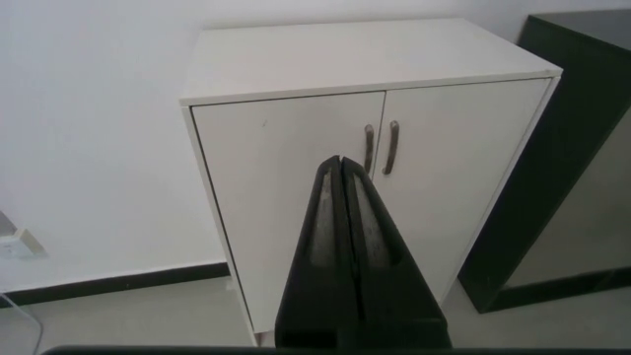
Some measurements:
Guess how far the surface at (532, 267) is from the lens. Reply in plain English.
Along the camera's viewing axis, the surface at (532, 267) is 70 centimeters out.
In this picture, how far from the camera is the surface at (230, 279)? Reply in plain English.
The estimated depth of the surface at (230, 279) from the camera is 89 centimeters.
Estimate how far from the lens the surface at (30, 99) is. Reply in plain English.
The surface at (30, 99) is at a depth of 52 centimeters.
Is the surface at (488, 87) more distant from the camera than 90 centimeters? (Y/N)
N
